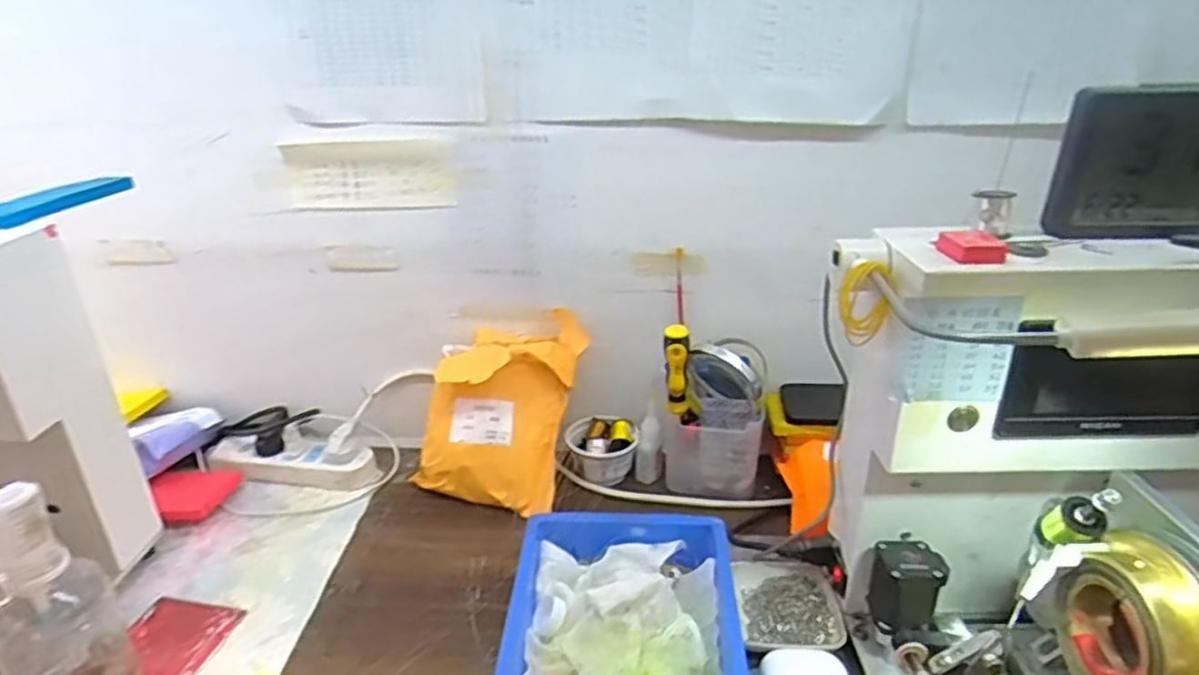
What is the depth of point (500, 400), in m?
0.736
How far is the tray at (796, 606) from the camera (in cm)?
61.6
